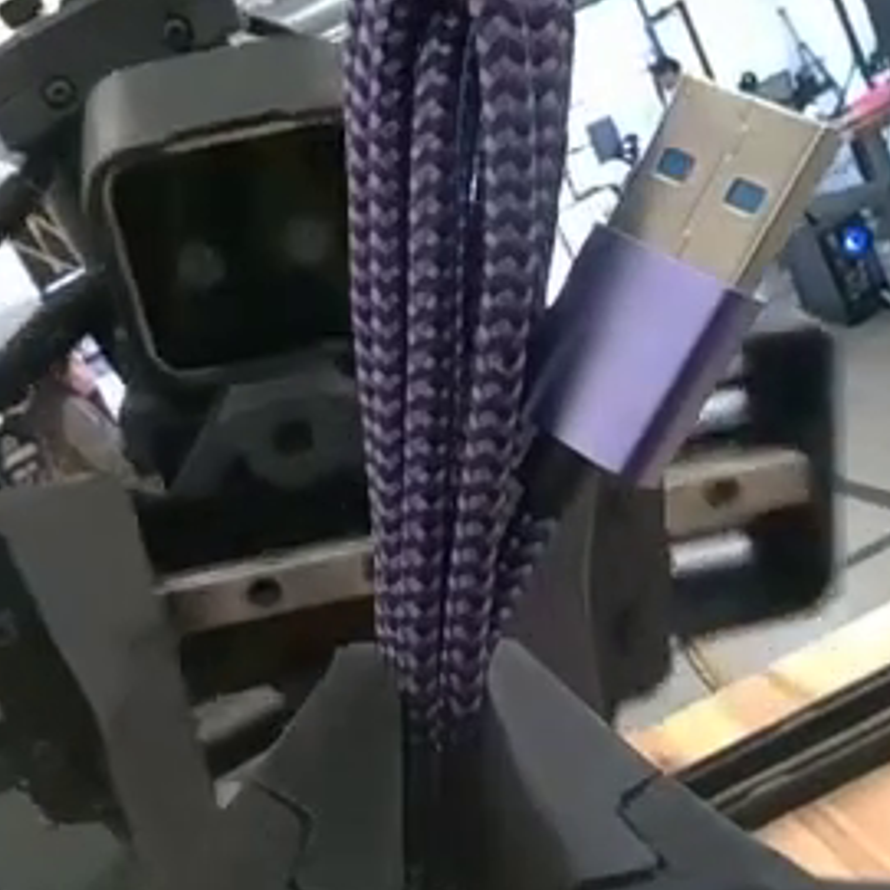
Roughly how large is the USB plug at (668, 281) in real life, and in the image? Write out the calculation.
True size ≈ 3.6 cm
Endpoints: (557, 503), (759, 100)
Apparent size = √((759 − 557)² + (503 − 100)²) = 451 px
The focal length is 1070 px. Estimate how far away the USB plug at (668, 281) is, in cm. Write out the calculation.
Depth = focal length × true size / apparent size = 1070 × 3.6 / 451 = 8.5 cm
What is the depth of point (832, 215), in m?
4.65
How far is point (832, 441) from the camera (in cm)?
18.1
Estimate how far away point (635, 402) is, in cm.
8.7
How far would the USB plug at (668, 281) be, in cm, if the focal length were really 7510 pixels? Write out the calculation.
Depth = focal length × true size / apparent size = 7510 × 3.6 / 451 = 59.9 cm
